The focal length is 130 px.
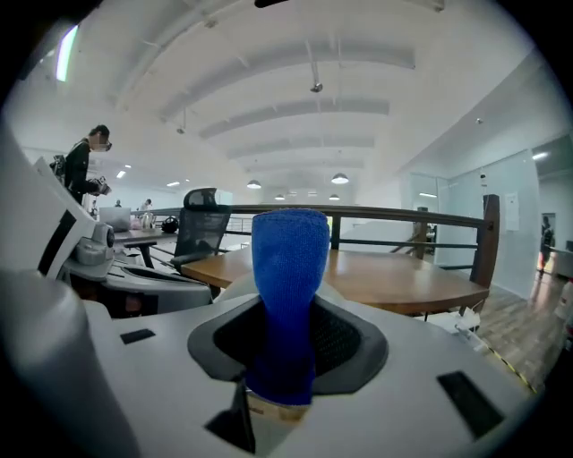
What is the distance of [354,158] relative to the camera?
417.0cm

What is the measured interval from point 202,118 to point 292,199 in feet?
15.86

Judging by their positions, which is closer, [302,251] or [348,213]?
[302,251]

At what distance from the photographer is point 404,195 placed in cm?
256.8

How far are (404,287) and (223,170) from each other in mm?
5815

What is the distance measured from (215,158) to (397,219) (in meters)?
5.48

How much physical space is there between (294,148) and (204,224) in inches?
168.99

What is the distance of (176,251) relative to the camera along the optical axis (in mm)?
885

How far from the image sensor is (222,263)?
0.46 meters

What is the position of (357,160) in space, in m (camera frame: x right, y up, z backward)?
(2.539, 2.474, -4.243)

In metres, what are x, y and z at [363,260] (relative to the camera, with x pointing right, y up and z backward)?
(0.356, -0.146, -0.570)

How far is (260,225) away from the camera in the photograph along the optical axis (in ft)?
0.32

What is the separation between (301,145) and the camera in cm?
398.7

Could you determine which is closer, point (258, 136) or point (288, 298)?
point (288, 298)

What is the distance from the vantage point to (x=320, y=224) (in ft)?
0.31

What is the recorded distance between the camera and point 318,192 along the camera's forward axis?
6100 mm

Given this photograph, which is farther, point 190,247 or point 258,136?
point 258,136

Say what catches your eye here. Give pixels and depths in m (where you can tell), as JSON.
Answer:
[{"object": "person", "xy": [84, 170]}, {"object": "folded blue cloth", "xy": [289, 287], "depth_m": 0.086}]
